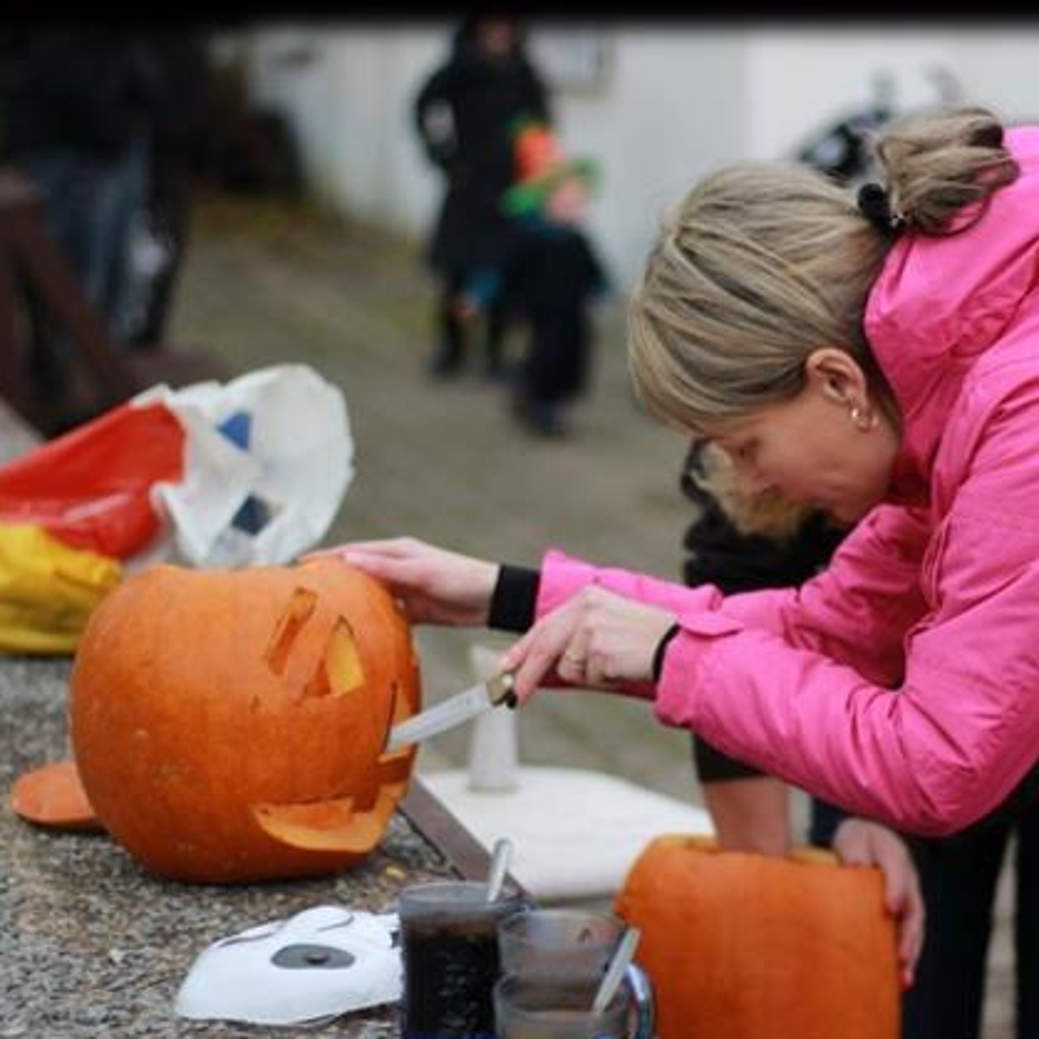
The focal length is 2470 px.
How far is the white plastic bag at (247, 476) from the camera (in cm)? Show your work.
Opposite edges: (151, 493), (347, 491)
Real size ≈ 28.2 cm
Size in the image = √((347 - 151)² + (493 - 491)²) = 196 px
Distance = focal length · real size / size in the image = 2470 · 28.2 / 196 = 355.4 cm
